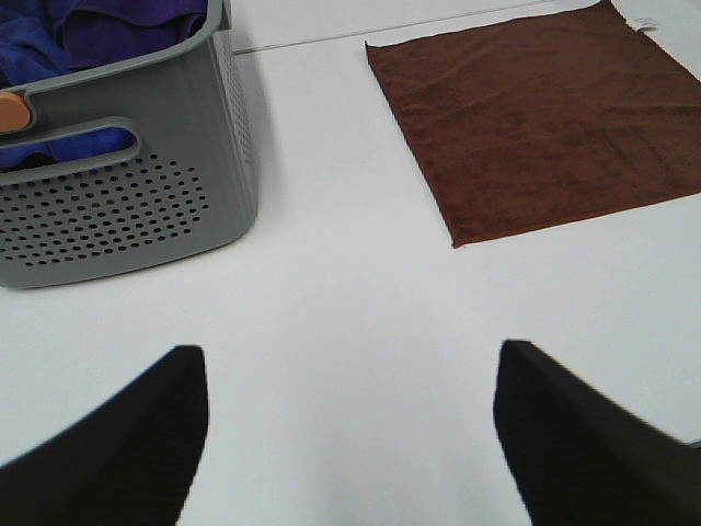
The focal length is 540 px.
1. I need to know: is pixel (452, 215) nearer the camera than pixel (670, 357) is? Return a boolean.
False
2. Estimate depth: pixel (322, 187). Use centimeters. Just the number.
52.2
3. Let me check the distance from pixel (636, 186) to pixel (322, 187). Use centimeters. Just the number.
29.0
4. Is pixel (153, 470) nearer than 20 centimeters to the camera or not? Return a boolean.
True
